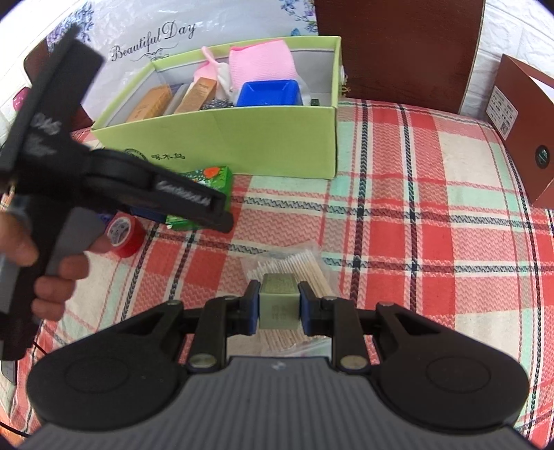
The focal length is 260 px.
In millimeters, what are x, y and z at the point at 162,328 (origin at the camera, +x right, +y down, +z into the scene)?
(-36, 32, 69)

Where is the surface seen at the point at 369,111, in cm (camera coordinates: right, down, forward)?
(11.4, -14.3, 28.6)

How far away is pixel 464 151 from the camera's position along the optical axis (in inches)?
9.24

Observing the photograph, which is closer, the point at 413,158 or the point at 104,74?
the point at 413,158

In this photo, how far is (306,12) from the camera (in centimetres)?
22.3

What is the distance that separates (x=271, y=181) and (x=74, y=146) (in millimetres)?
190

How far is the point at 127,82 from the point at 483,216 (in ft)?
1.792

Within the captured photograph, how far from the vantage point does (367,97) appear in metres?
0.310

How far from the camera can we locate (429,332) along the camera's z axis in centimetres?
6.8

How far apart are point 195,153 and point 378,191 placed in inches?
7.33

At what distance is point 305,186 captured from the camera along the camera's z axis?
248mm

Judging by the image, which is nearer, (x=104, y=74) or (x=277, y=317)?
(x=277, y=317)

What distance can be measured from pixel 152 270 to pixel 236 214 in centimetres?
10.1

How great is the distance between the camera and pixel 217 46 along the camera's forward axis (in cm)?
27.1

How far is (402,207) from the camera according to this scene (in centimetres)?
22.1

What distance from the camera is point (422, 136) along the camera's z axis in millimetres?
253

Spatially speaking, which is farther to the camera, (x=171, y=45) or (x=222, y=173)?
(x=171, y=45)

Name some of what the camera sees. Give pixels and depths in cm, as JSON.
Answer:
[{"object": "small grey-green box", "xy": [279, 305], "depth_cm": 12.1}, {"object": "checked tablecloth", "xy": [409, 215], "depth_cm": 21.7}]
